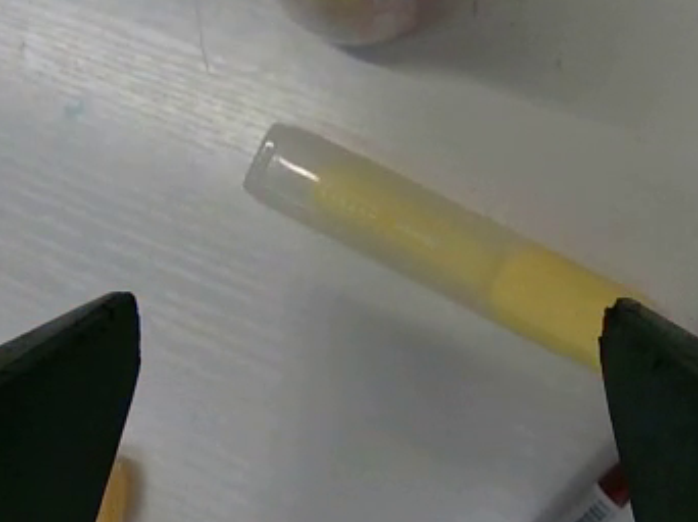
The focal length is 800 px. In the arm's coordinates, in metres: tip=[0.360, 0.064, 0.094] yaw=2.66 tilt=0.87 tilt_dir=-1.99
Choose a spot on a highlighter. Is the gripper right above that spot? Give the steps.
Highlighter: pixel (454, 249)
Spot straight below the gripper: (400, 280)
Offset right in the image ≈ 0.015 m
Offset up in the image ≈ 0.009 m
Image right, in the arm's axes = (cos(yaw), sin(yaw)) = (cos(2.66), sin(2.66)) = (-0.886, 0.463)
Image up, in the arm's axes = (-sin(yaw), cos(yaw)) = (-0.463, -0.886)
Move = offset right × image right + offset up × image up = 0.015 × (-0.886, 0.463) + 0.009 × (-0.463, -0.886) = (-0.017, -0.001) m
Goal = tip + move = (0.360, 0.064) + (-0.017, -0.001) = (0.343, 0.063) m
Distance to move = √((-0.017)² + (-0.001)²) = 0.017 m
Lined up (within 0.02 m)? 0.017 < 0.02, so yes
